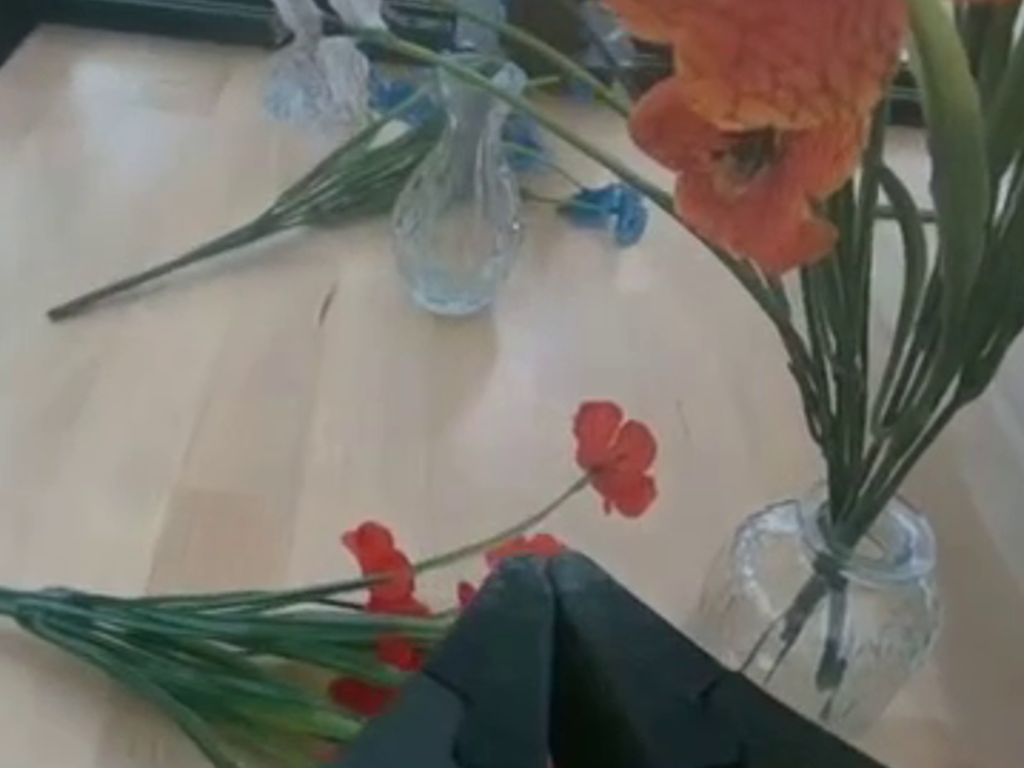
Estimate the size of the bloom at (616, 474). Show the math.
True size ≈ 3.3 cm
Edges: (616, 406), (616, 512)
Apparent size = 512 - 406 = 106 px
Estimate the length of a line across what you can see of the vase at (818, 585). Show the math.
True size ≈ 5.8 cm
Edges: (738, 535), (926, 654)
Apparent size = √((926 - 738)² + (654 - 535)²) = 222 px
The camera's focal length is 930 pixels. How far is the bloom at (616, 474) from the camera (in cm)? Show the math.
Distance = focal length · true size / apparent size = 930 · 3.3 / 106 = 29.0 cm
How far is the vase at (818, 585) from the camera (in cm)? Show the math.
Distance = focal length · true size / apparent size = 930 · 5.8 / 222 = 24.3 cm
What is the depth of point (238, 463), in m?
0.364
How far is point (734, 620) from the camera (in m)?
0.266
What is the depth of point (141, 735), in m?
0.281
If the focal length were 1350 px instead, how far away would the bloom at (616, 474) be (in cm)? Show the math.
Distance = focal length · true size / apparent size = 1350 · 3.3 / 106 = 42.0 cm
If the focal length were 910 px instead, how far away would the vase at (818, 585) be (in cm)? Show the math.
Distance = focal length · true size / apparent size = 910 · 5.8 / 222 = 23.8 cm
